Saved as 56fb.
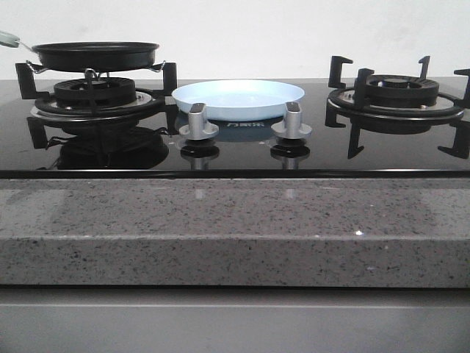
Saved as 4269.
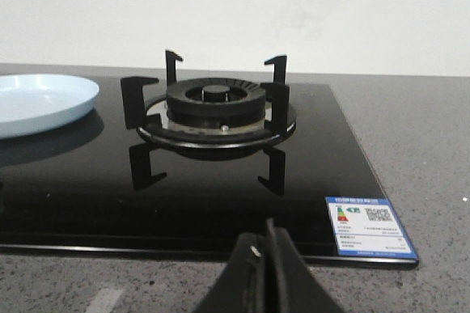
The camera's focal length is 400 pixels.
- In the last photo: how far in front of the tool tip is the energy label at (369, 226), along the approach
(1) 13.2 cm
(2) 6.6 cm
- 1
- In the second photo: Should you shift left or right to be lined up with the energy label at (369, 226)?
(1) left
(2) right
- 2
